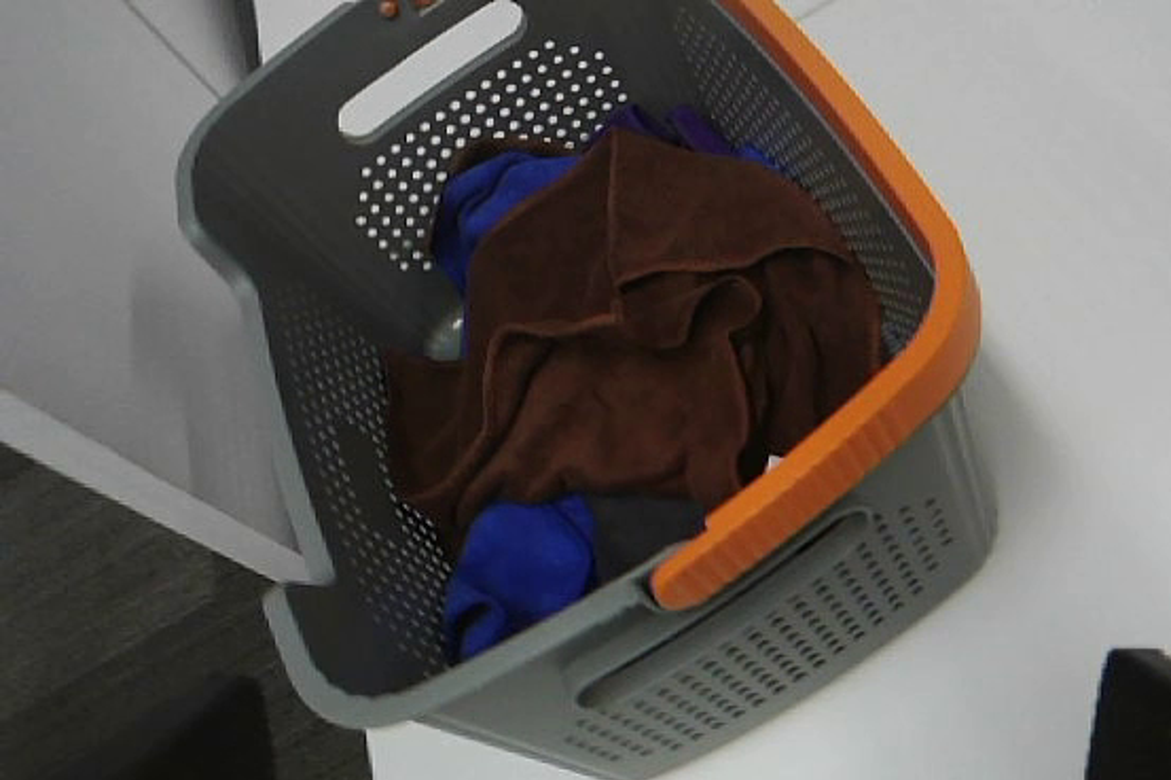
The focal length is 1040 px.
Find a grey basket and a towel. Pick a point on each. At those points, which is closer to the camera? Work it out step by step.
Grey basket: pixel (784, 639), depth ≈ 40.3 cm
Towel: pixel (636, 350), depth ≈ 50.5 cm
Compare the depths: 40.3 < 50.5
Closer: grey basket
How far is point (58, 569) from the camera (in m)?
1.78
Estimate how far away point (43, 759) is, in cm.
161.4
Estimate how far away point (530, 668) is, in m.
0.34
